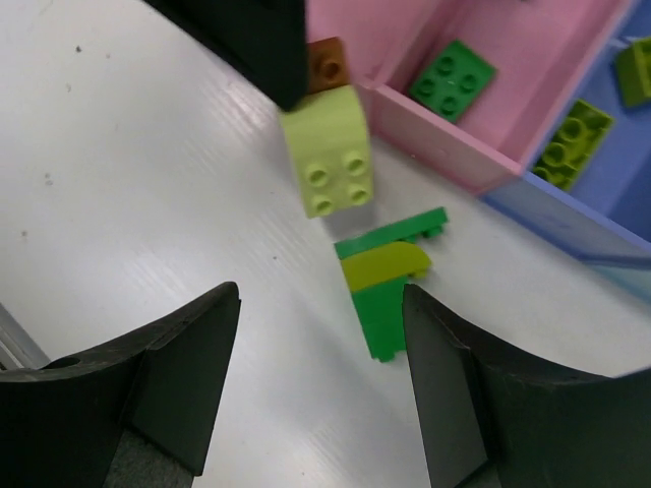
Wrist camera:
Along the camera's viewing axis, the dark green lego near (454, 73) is 22 cm out.
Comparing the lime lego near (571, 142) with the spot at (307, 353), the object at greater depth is the spot at (307, 353).
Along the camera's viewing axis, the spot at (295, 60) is 14 cm out.
